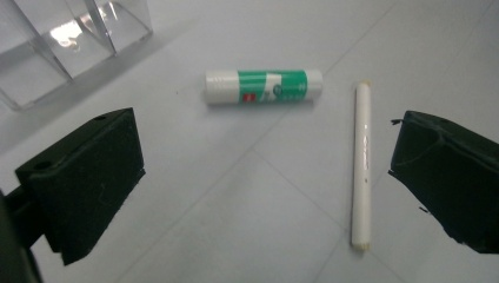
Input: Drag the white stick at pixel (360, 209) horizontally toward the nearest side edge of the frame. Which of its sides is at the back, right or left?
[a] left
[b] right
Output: a
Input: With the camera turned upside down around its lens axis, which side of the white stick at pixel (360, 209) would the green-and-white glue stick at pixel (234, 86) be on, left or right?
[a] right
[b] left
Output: a
